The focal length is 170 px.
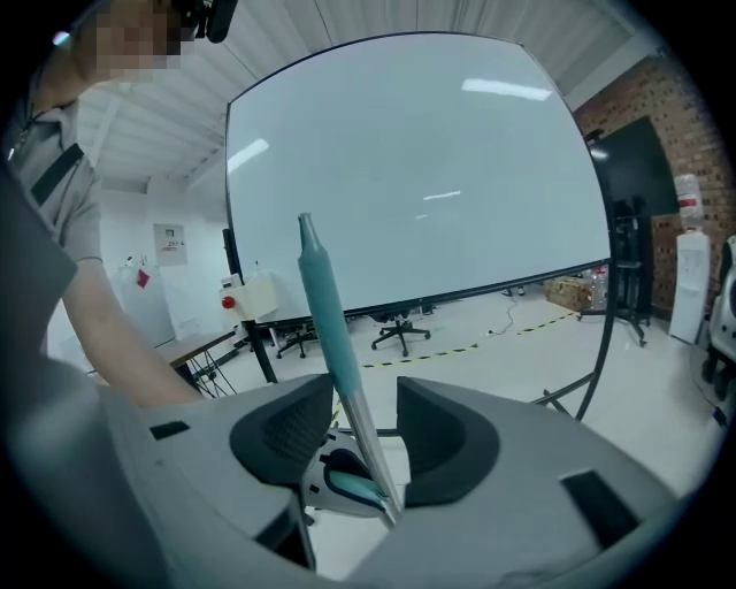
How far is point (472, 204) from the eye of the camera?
1.028 feet

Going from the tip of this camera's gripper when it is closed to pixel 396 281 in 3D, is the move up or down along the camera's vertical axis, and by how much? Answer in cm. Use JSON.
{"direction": "up", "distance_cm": 7.7}

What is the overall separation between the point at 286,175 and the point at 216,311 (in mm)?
2523

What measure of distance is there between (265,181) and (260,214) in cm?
9.1

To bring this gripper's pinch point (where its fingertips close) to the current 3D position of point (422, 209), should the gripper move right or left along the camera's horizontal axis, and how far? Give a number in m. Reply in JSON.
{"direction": "right", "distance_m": 0.130}

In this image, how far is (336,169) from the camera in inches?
13.48

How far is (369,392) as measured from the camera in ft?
3.873

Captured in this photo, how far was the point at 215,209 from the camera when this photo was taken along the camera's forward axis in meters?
2.017

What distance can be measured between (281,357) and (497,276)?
90.53 inches

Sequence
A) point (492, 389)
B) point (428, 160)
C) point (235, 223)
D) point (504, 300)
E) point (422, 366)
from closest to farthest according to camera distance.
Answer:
point (428, 160) → point (235, 223) → point (492, 389) → point (422, 366) → point (504, 300)

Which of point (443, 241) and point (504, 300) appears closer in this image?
point (443, 241)

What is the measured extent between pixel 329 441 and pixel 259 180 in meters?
0.570

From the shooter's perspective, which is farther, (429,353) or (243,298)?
(429,353)

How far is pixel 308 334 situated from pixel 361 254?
7.487ft

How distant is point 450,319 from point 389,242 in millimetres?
2075

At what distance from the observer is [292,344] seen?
220.1cm

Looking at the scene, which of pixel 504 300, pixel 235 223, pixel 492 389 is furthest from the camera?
pixel 504 300

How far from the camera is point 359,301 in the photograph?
39.7 centimetres

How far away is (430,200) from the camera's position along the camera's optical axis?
0.327 metres

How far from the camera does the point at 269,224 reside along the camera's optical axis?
39.2cm

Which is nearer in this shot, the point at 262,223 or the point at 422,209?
the point at 422,209

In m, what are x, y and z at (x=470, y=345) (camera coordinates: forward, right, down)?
(1.410, 0.982, 0.493)

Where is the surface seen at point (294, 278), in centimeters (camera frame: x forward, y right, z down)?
(40.9, -17.0, -3.2)

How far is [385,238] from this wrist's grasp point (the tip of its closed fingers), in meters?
0.308

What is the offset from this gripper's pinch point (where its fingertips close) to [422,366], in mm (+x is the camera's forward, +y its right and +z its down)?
(1232, 494, 566)

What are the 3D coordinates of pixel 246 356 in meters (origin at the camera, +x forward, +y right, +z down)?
(2.186, -1.729, 0.943)

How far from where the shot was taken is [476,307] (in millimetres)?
2208
